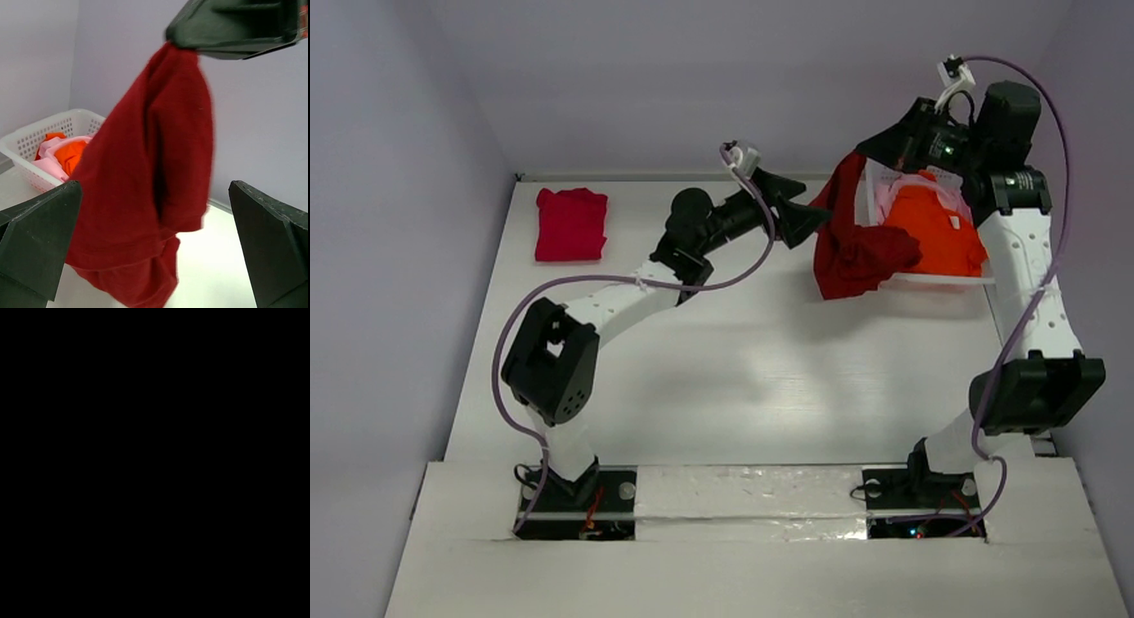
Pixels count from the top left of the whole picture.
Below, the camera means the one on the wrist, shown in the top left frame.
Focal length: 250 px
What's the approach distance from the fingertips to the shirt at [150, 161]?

2.1 cm

